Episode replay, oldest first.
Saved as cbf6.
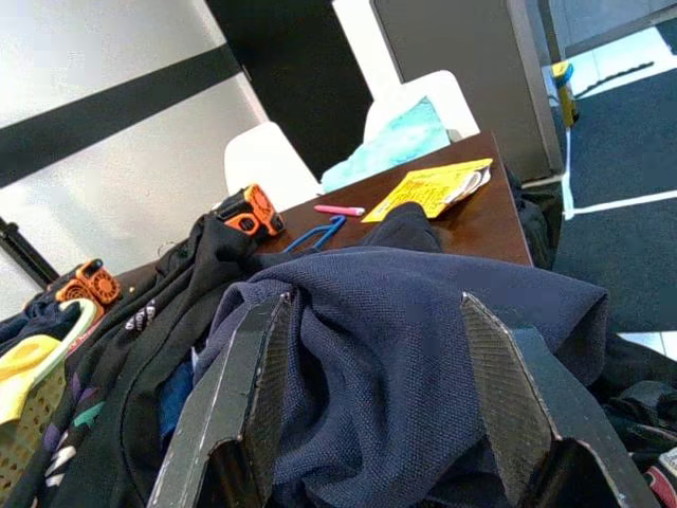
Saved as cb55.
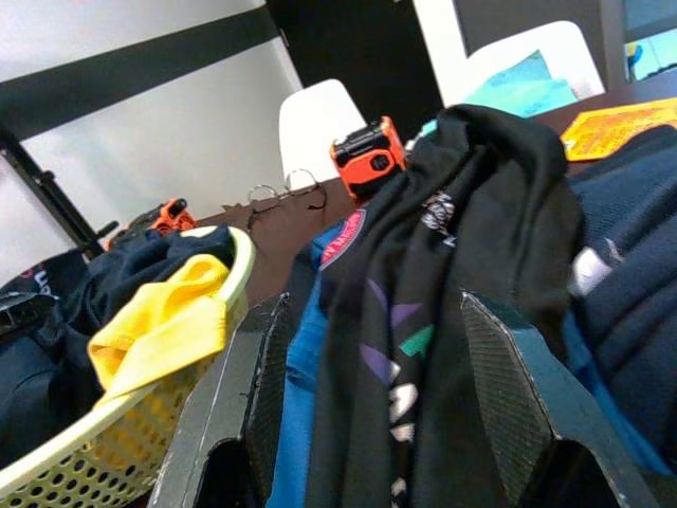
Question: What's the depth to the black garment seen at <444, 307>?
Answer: 179 mm.

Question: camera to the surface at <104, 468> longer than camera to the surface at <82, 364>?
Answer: No.

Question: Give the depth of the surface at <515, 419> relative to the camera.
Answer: 80 mm.

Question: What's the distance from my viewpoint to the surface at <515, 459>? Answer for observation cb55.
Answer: 79 mm.

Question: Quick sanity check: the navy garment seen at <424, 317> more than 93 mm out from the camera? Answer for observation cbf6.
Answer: Yes.

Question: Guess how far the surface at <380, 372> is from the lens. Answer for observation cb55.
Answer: 164 mm.

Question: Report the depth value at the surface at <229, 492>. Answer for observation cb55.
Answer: 68 mm.

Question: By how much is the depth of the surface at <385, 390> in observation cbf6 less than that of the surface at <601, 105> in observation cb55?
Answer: 358 mm.

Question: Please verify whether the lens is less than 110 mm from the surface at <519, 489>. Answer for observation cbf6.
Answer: Yes.

